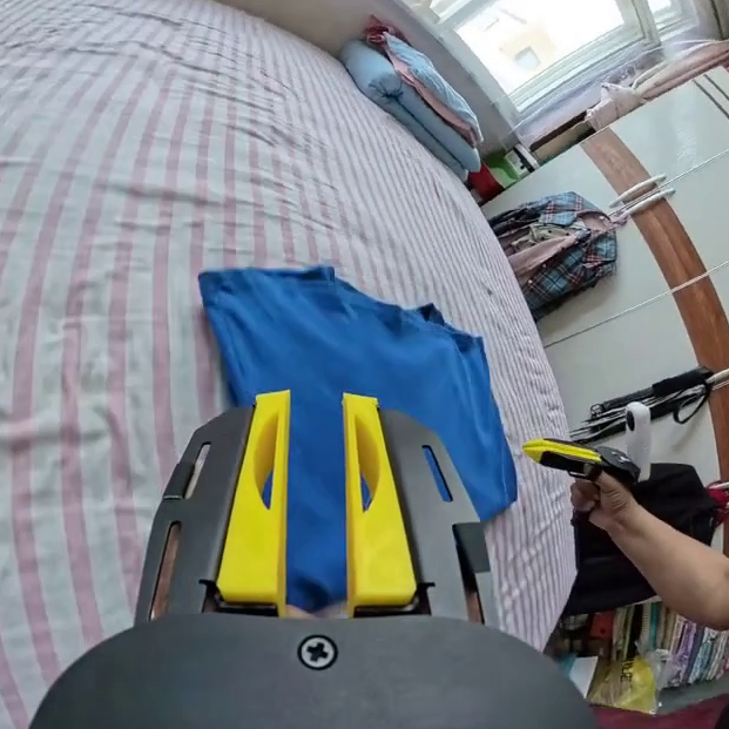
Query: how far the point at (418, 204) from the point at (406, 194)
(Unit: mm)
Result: 45 mm
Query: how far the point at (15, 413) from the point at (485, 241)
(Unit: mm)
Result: 1200 mm
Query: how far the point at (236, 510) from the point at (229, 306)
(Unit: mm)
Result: 236 mm
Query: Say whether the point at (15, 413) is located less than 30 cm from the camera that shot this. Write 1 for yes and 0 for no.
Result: 1
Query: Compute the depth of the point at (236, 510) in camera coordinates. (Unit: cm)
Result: 7.1 cm
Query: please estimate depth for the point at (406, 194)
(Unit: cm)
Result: 74.5 cm
